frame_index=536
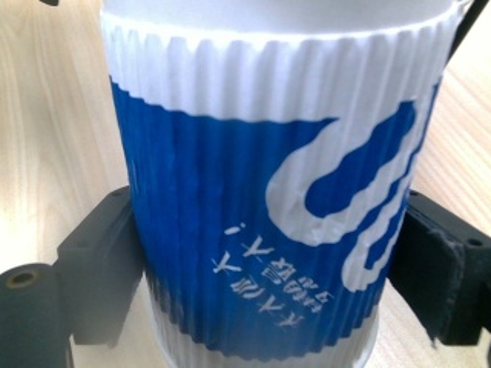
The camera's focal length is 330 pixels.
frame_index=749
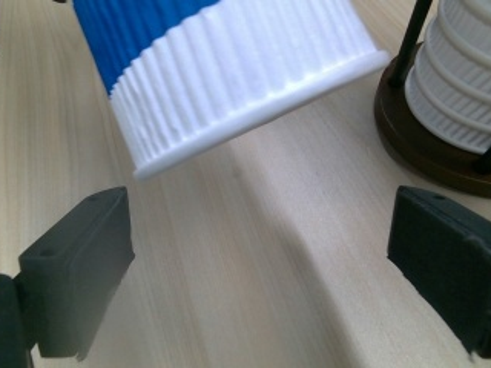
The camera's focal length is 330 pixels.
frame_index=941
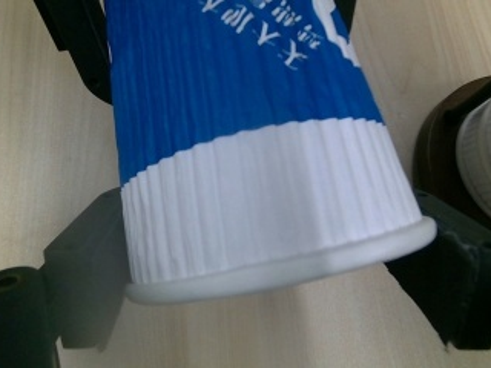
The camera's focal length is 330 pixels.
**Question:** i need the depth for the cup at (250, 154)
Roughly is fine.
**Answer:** 0.06 m

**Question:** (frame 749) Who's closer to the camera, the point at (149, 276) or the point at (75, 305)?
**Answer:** The point at (75, 305)

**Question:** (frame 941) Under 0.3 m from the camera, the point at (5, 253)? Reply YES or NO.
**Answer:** YES

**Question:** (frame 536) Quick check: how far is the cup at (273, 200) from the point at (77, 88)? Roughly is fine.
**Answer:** 0.25 m

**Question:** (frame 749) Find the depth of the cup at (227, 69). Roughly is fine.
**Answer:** 0.07 m

